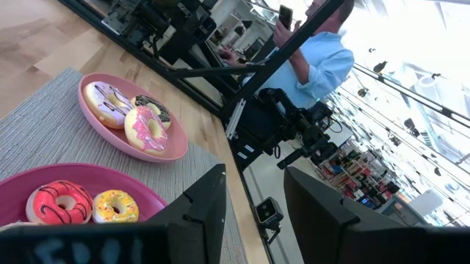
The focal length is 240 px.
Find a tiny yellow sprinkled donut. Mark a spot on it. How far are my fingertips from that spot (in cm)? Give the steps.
Where the fingertips would meet: pixel (259, 175), depth ≈ 11.0 cm
Tiny yellow sprinkled donut: pixel (114, 205), depth ≈ 25.3 cm
Ahead = object depth - fingertip depth = 25.3 - 11.0 = 14.3 cm
Right of the fingertips ≈ -14.1 cm
Down from the fingertips ≈ 5.7 cm
Straight-line distance = sqrt(ahead^2 + right^2 + down^2) = sqrt(14.3^2 + (-14.1)^2 + 5.7^2) = 20.9 cm
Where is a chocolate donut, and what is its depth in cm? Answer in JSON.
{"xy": [145, 100], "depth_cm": 44.1}
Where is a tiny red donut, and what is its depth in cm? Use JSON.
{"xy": [59, 204], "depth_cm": 21.1}
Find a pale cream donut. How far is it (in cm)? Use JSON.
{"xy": [110, 105], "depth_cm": 34.6}
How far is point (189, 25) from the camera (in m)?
0.532
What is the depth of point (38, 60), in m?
0.354
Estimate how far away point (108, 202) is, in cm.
24.7
